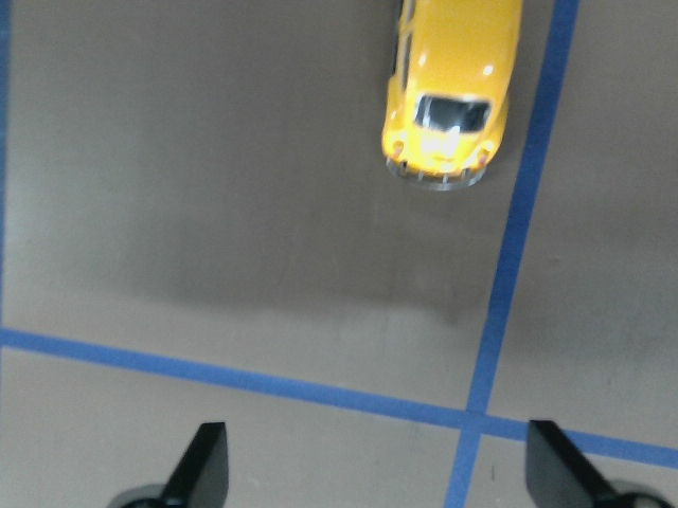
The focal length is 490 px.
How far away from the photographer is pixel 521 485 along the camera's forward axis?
9.58 inches

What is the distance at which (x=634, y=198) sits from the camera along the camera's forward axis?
217 mm

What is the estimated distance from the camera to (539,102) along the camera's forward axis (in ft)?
0.69

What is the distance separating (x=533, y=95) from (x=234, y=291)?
161mm

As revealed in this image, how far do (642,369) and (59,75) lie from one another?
30.2 centimetres

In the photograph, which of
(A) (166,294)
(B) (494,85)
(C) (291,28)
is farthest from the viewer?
(A) (166,294)

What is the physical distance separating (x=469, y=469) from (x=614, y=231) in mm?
133

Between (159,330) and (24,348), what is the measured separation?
0.07 meters

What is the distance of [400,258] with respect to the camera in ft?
0.75

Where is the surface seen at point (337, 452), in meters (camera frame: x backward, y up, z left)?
(-0.246, -0.100, 0.003)

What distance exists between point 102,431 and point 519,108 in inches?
10.06

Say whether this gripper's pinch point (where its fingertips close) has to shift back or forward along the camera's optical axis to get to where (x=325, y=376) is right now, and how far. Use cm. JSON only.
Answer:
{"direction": "forward", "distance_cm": 7.9}

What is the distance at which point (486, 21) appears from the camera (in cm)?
17.1

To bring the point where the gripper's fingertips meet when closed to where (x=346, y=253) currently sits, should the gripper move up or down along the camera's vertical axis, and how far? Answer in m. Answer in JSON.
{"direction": "up", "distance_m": 0.058}

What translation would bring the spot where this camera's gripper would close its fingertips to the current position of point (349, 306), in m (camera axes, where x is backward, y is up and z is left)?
(-0.072, 0.033, 0.009)

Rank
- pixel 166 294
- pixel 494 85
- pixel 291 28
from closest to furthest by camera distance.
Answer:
pixel 494 85 < pixel 291 28 < pixel 166 294

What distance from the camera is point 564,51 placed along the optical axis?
0.21 m

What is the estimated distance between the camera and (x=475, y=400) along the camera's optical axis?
237 mm

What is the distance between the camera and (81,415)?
0.25 metres

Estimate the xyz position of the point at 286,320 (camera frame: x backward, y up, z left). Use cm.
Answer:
(-23.5, -3.2, 2.7)

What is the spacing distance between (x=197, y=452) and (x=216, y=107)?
15.1cm

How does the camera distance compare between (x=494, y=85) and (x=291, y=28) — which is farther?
(x=291, y=28)

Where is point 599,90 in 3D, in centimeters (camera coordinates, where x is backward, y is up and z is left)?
(-20.9, 7.0, -10.9)

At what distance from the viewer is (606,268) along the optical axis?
223 millimetres

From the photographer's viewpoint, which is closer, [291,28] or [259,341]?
[291,28]

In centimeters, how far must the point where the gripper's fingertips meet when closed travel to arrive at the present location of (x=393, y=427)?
8.7

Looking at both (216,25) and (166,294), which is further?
(166,294)
